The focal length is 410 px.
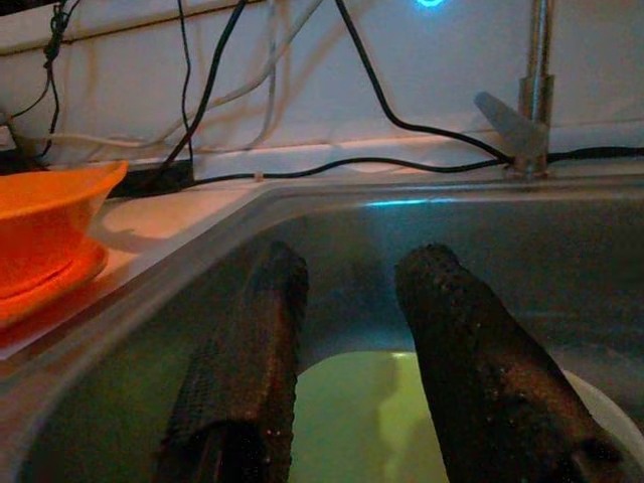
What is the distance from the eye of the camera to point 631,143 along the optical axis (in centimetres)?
37.5

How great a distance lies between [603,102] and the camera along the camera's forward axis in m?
0.38

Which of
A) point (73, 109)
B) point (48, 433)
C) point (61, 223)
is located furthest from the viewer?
point (73, 109)

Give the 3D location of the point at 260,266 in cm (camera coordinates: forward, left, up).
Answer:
(8.6, 1.3, -0.6)

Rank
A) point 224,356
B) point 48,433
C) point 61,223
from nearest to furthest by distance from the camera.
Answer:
point 224,356
point 48,433
point 61,223

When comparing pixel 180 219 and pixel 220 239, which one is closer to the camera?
pixel 220 239

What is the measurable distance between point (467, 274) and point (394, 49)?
37.2cm

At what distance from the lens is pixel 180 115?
19.49 inches

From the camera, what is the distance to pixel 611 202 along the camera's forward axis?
0.32 metres

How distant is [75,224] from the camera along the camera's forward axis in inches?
9.87

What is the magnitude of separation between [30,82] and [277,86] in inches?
14.82

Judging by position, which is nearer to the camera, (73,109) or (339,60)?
(339,60)

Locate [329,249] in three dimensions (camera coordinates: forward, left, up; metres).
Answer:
(0.379, -0.009, -0.012)

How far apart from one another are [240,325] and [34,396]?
0.16m

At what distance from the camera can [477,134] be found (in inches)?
15.93

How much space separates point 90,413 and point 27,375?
0.105 feet

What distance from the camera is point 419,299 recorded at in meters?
0.09

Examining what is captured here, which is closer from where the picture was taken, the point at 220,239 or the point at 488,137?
the point at 220,239

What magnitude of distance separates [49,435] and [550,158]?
434mm

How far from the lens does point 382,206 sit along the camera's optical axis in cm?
37.4

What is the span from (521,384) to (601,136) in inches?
16.48

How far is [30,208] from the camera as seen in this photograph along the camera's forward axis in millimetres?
212

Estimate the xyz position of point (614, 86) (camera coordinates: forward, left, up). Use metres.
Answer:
(0.367, -0.270, 0.137)
